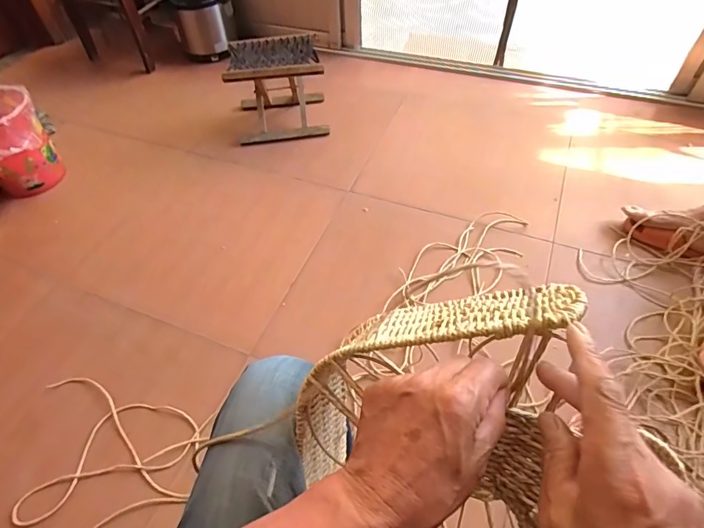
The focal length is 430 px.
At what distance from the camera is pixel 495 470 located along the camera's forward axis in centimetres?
34.4

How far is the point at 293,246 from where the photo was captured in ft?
3.906

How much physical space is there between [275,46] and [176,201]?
0.599 meters

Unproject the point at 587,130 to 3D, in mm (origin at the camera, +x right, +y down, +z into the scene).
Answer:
(763, -433, 1425)

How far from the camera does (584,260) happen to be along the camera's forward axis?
110.7 centimetres

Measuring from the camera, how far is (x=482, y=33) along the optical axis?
5.534ft

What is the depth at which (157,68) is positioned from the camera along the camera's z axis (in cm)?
178.4

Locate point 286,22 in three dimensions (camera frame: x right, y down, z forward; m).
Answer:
(-0.271, -0.996, 1.768)

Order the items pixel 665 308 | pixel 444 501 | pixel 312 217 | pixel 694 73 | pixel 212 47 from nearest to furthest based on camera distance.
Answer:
1. pixel 444 501
2. pixel 665 308
3. pixel 312 217
4. pixel 694 73
5. pixel 212 47

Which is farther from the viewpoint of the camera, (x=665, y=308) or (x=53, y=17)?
(x=53, y=17)

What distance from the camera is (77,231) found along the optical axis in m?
1.207

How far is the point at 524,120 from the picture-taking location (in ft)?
4.842

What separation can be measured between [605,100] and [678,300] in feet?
2.800

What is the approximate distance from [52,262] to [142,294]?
11.80 inches

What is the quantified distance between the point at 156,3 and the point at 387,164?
49.45 inches

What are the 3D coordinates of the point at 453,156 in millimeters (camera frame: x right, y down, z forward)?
(317, -336, 1363)

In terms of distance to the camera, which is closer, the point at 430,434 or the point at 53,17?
the point at 430,434

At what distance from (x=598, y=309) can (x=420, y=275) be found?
418mm

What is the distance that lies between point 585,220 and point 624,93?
0.694 meters

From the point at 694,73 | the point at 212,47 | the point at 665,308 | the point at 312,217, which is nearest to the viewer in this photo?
the point at 665,308

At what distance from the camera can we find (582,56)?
1.726 metres

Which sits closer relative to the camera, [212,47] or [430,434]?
[430,434]

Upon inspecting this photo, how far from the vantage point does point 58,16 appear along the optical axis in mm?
1888
